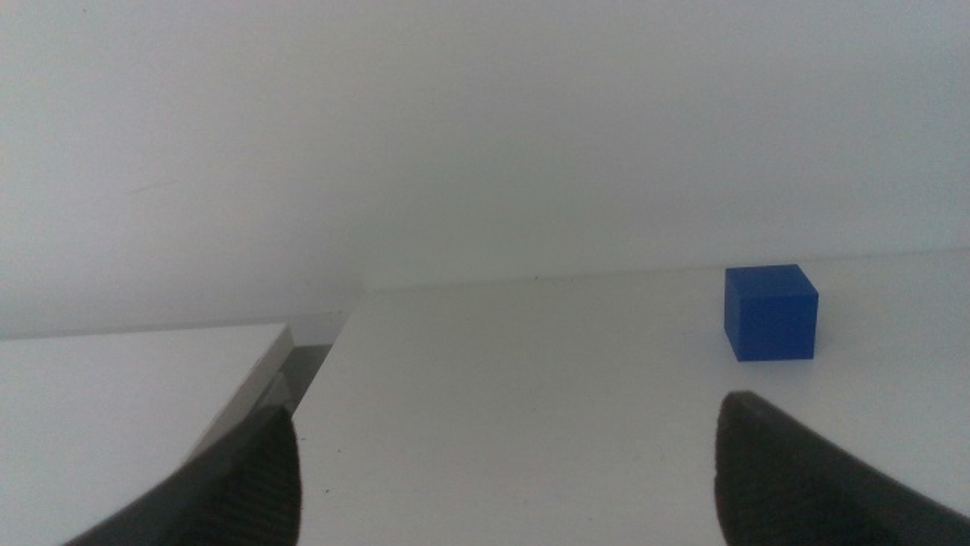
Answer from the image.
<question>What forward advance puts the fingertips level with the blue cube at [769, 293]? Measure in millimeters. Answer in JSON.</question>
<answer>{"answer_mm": 327}</answer>
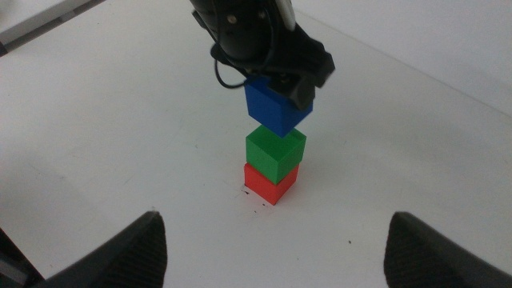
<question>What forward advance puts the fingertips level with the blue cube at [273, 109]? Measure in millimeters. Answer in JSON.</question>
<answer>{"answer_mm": 232}</answer>
